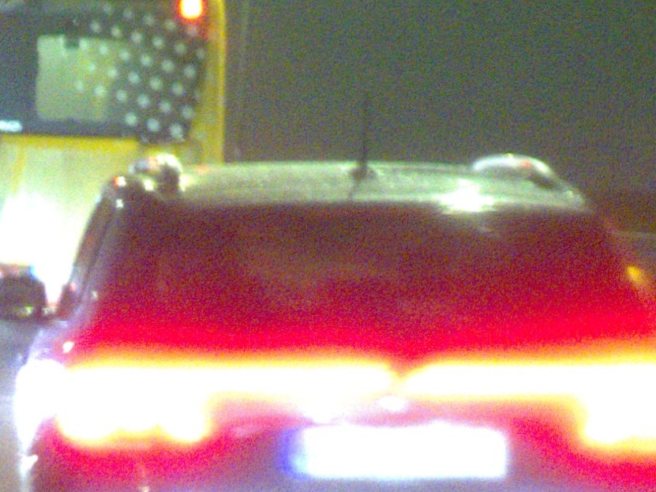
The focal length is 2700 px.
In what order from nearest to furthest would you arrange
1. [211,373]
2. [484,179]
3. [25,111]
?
[211,373]
[484,179]
[25,111]

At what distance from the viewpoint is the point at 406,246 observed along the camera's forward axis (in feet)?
19.3

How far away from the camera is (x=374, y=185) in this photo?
586cm

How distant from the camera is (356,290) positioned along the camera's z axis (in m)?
5.83

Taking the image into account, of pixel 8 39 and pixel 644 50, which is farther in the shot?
pixel 8 39

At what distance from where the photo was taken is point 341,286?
5.82m

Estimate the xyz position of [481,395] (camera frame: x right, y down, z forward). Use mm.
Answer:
(328, 318, 5824)

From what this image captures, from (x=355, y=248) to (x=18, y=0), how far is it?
50.6ft

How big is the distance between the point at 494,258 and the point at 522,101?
0.37 metres

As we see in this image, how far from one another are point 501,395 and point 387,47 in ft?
2.57

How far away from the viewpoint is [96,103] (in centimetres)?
2097

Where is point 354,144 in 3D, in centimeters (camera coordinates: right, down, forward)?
(6, -22, 583)

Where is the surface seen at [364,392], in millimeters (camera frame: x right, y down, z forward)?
(78, 312, 5820)

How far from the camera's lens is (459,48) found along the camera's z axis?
5.75m

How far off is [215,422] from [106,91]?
1535cm

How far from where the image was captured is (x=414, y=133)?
5.89 metres

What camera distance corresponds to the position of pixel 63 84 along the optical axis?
20.9 metres

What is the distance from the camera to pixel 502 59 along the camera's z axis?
5787mm

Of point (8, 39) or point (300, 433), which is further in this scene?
point (8, 39)

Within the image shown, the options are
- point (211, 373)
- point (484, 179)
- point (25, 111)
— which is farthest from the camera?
point (25, 111)

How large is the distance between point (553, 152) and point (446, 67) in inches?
12.2

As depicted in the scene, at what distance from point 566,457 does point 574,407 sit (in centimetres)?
11
